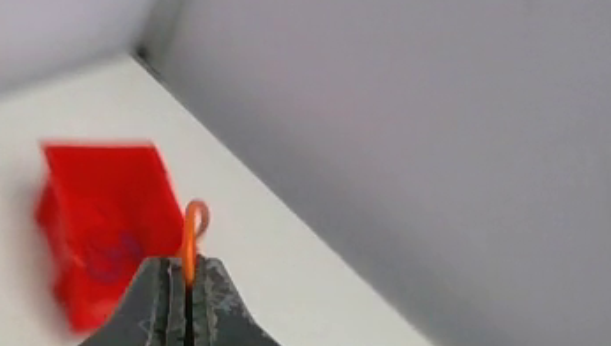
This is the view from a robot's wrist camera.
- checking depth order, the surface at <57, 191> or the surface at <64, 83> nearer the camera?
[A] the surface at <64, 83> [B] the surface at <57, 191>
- B
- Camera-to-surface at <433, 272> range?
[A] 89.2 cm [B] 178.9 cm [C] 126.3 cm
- A
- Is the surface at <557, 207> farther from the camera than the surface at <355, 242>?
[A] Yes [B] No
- B
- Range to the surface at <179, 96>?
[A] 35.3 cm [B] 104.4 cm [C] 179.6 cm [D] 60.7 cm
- B
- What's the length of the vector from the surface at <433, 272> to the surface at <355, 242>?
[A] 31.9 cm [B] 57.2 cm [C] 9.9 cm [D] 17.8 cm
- C
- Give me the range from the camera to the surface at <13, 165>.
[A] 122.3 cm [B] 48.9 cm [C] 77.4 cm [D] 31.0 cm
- C
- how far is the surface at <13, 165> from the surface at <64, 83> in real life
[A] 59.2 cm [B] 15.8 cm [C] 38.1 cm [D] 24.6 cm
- B
